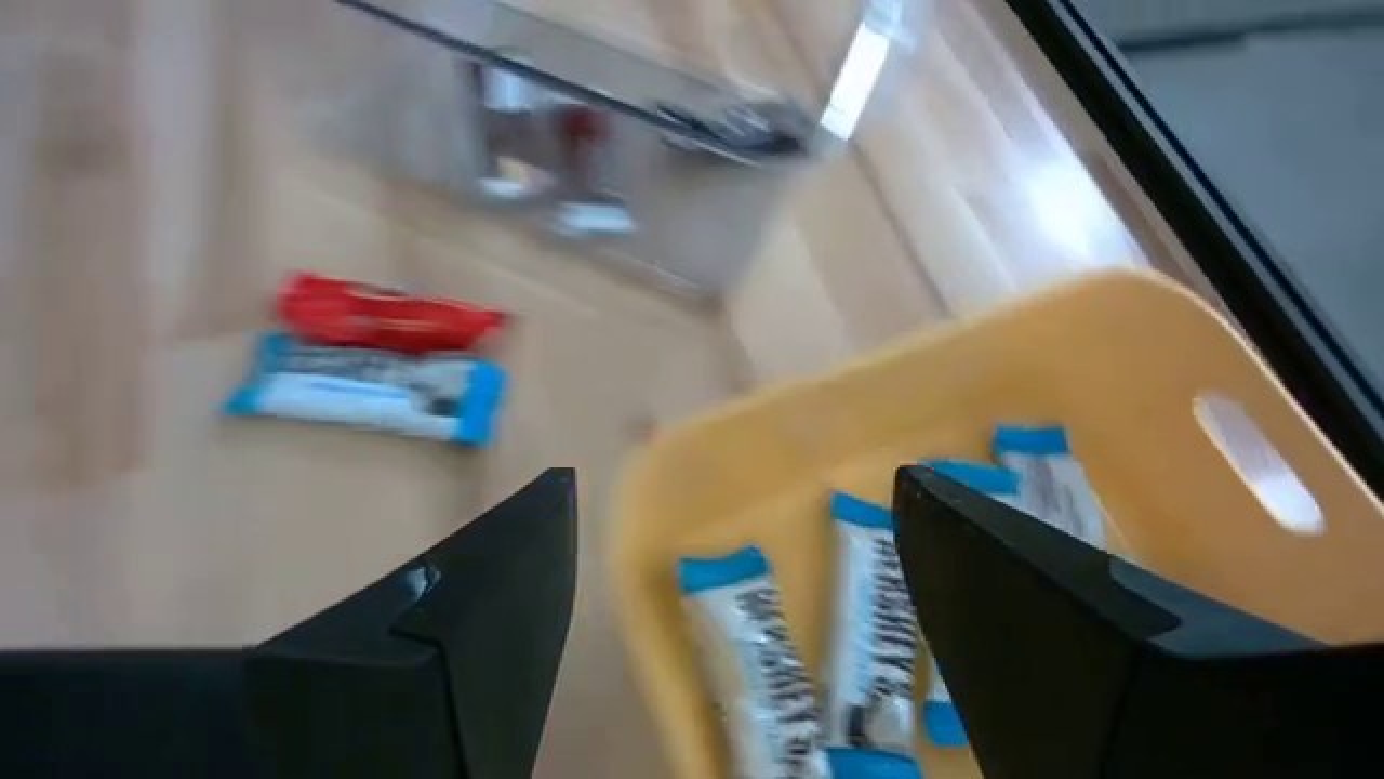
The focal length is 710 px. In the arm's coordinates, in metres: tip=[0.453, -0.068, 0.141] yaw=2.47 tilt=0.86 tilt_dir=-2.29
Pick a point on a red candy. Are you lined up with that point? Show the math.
Red candy: pixel (338, 312)
Going straight down, the gripper lands at: (695, 644)
Offset right in the image: about -0.133 m
Offset up in the image: about 0.111 m
Image right, in the arm's axes = (cos(yaw), sin(yaw)) = (cos(2.47), sin(2.47)) = (-0.783, 0.622)
Image up, in the arm's axes = (-sin(yaw), cos(yaw)) = (-0.622, -0.783)
Move = offset right * image right + offset up * image up = -0.133 * (-0.783, 0.622) + 0.111 * (-0.622, -0.783) = (0.035, -0.170) m
New position = tip + move = (0.453, -0.068) + (0.035, -0.170) = (0.488, -0.238) m
Distance to move = sqrt(0.035^2 + (-0.170)^2) = 0.174 m
Lined up (within 0.02 m)? 0.174 >= 0.02, so no
